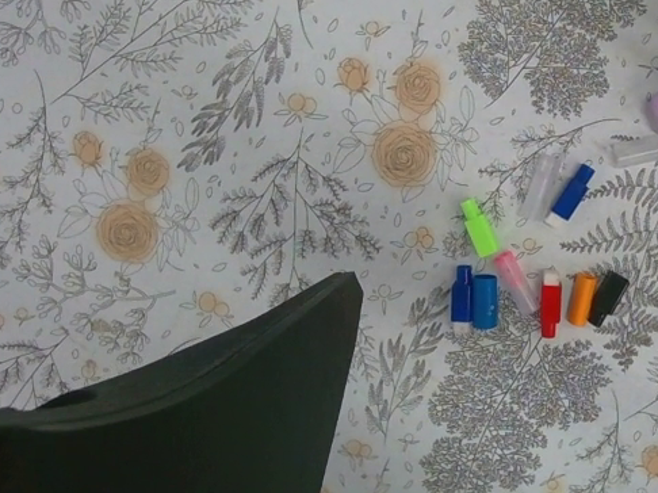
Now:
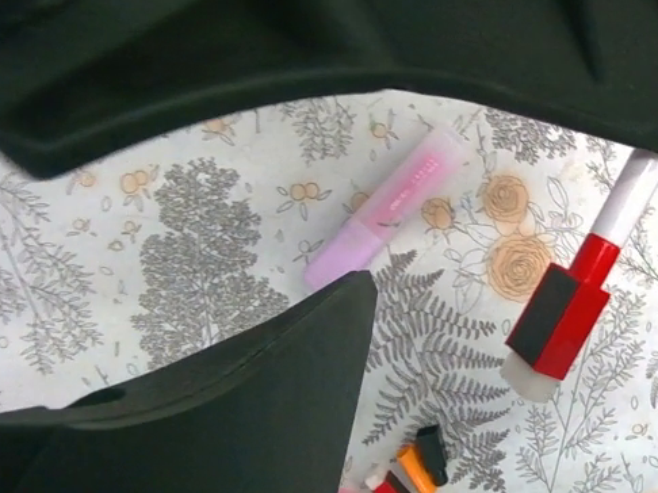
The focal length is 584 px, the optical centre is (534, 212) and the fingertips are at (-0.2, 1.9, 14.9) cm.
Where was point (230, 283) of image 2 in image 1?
[577, 39]
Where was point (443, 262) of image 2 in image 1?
out of view
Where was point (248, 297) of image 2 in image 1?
[581, 61]
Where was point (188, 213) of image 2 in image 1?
out of view
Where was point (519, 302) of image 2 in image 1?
out of view
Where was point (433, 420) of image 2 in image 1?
[626, 274]
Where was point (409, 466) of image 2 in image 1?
[585, 292]
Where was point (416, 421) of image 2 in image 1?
[612, 263]
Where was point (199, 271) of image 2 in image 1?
[563, 9]
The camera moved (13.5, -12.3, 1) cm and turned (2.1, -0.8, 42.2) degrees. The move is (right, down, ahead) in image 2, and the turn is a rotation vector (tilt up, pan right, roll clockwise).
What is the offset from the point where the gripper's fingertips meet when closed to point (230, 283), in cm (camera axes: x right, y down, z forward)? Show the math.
Match in image 1: (577, 39)
Lens distortion: small
With the camera's turn undone = (577, 39) rotated by (-2.1, 0.8, -42.2) degrees = (465, 73)
Disparity in x = 465 − 230 = 235 px
Pixels from centre = 465 − 534 = -69 px
Depth = (focal length × move right − pixels from centre × move ahead) ÷ disparity = (584 × 13.5 − (-69) × 1) ÷ 235 = (7884 − (-69)) ÷ 235 = 7953 ÷ 235 = 33.8 cm
Right of the camera = (x − centre x) × depth ÷ focal length = (230 − 534) × 33.8 ÷ 584 = -17.6 cm
Down from the camera = (y − centre y) × depth ÷ focal length = (283 − 212) × 33.8 ÷ 584 = 4.1 cm
From the fingertips = (right, down, depth) − fingertips = (-17.6, 4.1, 33.8) − (-0.2, 1.9, 14.9) = (-17.4, 2.2, 18.9) cm
Between the fingers? no
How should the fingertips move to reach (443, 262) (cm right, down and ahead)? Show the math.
Match in image 1: out of view, so can't triangulate
Depth by eye ≈ 33.8 cm
Right of the camera = (x − centre x) × depth ÷ focal length = (443 − 534) × 33.8 ÷ 584 = -5.3 cm
Down from the camera = (y − centre y) × depth ÷ focal length = (262 − 212) × 33.8 ÷ 584 = 2.9 cm
From the fingertips = (right, down, depth) − fingertips = (-5.3, 2.9, 33.8) − (-0.2, 1.9, 14.9) = (-5.1, 1.0, 18.9) cm
Between the fingers? no
